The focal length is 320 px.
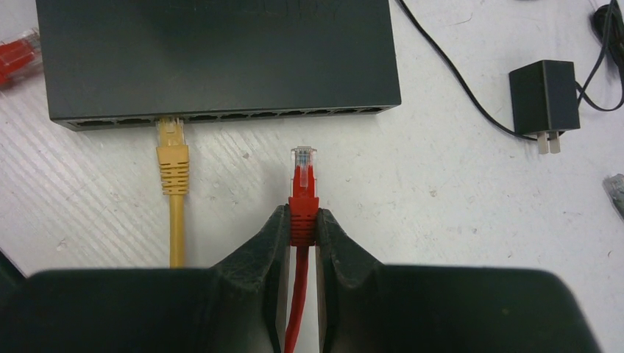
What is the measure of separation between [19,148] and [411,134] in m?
0.201

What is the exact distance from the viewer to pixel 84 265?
0.461 feet

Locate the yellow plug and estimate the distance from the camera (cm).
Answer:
[173, 156], 14.0 cm

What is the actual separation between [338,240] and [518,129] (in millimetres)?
204

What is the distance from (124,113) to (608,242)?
0.365 m

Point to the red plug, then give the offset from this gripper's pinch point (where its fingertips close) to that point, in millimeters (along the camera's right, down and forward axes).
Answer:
[302,193], offset (0, -11, -10)

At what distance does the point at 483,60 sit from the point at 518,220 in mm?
119

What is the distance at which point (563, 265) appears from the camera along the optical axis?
0.247m

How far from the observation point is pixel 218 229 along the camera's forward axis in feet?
0.527

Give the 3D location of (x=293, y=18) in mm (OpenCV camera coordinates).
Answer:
(-8, -76, 154)

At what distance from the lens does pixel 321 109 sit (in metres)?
0.159

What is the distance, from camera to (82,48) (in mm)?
123

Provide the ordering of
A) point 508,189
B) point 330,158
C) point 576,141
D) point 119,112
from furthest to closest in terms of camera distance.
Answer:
point 576,141 → point 508,189 → point 330,158 → point 119,112

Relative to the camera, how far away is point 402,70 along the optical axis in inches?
8.00

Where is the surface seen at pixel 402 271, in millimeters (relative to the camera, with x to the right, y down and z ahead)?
(10, 10, 34)

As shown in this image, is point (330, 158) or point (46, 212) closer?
point (46, 212)

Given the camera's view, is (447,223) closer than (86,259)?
No

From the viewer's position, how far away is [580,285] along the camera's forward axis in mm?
252

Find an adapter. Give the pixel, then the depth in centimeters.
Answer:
(543,87), 21.4 centimeters

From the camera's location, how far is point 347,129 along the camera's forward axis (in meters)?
0.188
